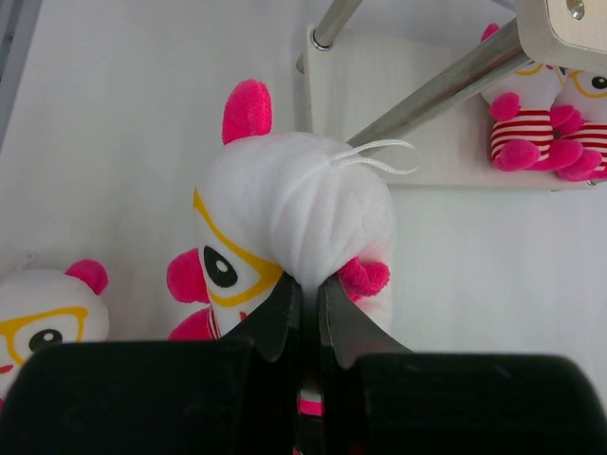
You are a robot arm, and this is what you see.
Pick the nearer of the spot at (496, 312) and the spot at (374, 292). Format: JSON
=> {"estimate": "spot at (374, 292)"}
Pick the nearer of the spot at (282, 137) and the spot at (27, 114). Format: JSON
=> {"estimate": "spot at (282, 137)"}
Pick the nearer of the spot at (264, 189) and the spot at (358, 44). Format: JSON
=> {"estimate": "spot at (264, 189)"}
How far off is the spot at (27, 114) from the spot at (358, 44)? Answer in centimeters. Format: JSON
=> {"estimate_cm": 38.6}
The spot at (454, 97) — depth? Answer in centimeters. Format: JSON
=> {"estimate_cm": 24.0}
